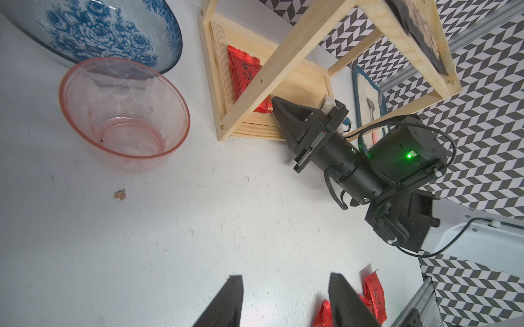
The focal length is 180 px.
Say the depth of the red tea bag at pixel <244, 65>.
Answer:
0.278 m
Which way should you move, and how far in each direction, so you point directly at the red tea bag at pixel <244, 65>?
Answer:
left 0.049 m, up 0.102 m
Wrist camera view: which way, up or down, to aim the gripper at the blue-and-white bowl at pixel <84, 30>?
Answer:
up
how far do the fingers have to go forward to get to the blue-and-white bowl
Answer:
0.158 m
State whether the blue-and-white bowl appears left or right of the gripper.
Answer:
left
